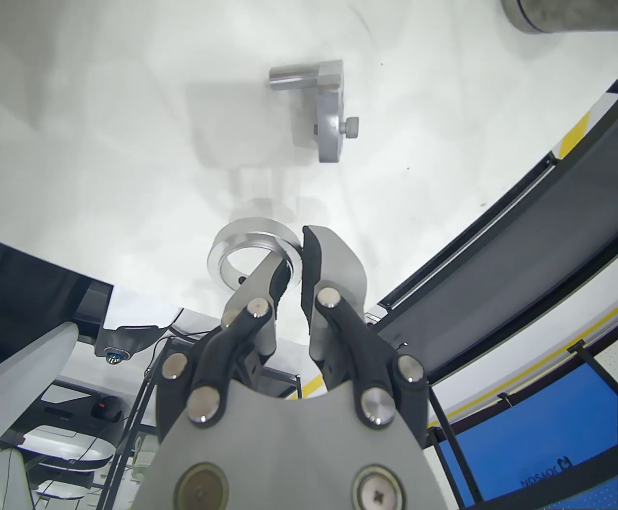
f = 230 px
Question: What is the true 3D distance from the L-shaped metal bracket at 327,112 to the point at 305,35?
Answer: 4 centimetres

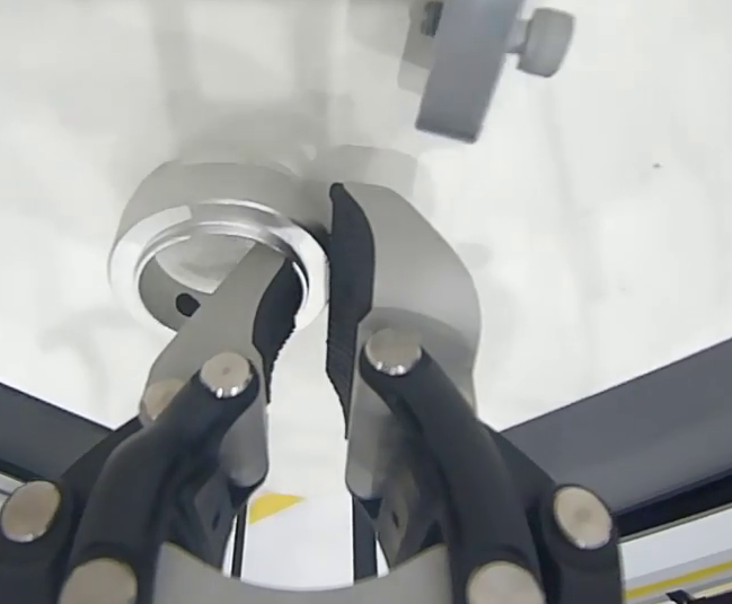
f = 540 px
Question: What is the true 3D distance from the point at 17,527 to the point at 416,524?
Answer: 5 centimetres

